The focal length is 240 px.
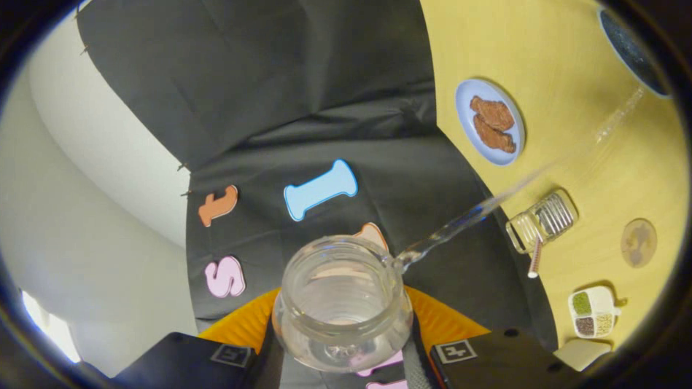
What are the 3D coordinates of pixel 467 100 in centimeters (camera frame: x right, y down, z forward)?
(26.7, -24.0, 44.2)

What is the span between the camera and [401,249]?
67.5 centimetres

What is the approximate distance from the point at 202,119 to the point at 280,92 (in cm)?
54.0

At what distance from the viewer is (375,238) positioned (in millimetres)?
726

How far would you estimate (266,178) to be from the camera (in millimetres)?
1124

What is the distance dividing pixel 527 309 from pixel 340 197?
2.482 ft

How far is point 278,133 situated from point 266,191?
1.281ft

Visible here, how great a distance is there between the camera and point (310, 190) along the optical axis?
0.945 metres

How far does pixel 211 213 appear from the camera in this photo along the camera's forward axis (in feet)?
4.015

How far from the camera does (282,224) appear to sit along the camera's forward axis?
92.2 centimetres

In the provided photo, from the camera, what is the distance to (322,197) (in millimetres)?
904

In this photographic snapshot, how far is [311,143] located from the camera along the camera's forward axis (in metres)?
1.089

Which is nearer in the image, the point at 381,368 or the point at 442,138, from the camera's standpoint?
the point at 381,368

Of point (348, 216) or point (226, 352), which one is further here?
point (348, 216)

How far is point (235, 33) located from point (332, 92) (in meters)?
0.568

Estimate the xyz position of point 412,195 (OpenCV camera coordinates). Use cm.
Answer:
(21.2, 0.4, 74.6)

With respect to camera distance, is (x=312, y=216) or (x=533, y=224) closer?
(x=533, y=224)

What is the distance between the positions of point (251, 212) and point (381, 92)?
0.881 meters

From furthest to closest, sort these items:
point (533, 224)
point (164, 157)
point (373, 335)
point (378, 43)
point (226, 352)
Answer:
point (164, 157)
point (378, 43)
point (533, 224)
point (373, 335)
point (226, 352)

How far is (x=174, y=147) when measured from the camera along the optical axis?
4.447 ft

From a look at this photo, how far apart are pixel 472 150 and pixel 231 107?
1.150 m

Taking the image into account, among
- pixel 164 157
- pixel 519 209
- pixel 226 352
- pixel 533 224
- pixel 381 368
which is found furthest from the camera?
pixel 164 157

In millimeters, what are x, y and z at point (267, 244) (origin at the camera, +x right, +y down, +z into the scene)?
(-315, 229, 903)
